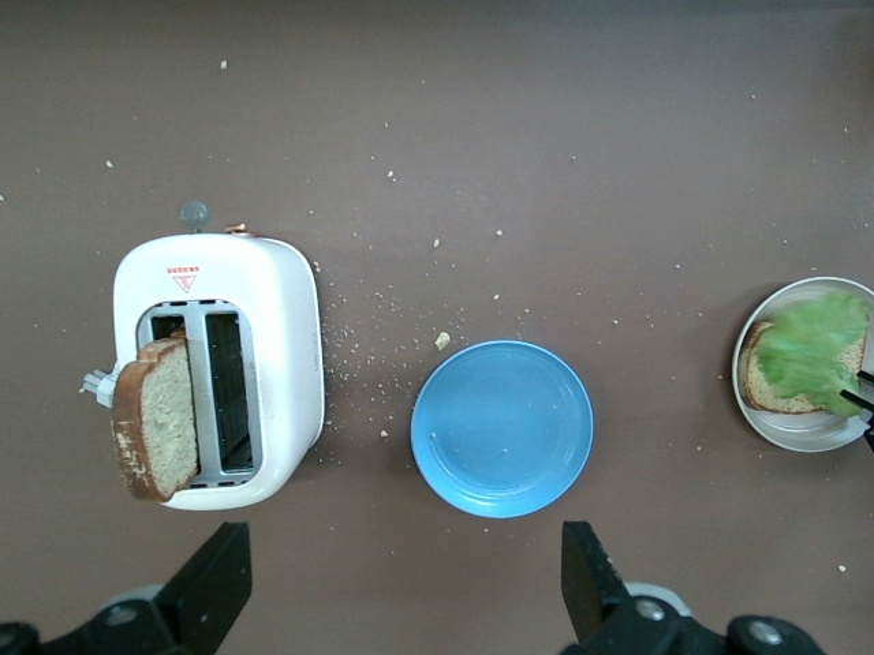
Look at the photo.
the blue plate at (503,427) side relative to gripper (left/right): right
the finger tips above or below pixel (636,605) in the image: above
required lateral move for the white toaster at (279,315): left
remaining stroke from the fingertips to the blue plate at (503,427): 41.9 cm
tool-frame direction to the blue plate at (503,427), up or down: down
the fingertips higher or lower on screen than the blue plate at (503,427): lower
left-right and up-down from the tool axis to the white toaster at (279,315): left by 11.8 cm and up by 5.4 cm
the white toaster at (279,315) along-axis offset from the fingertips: 25.9 cm
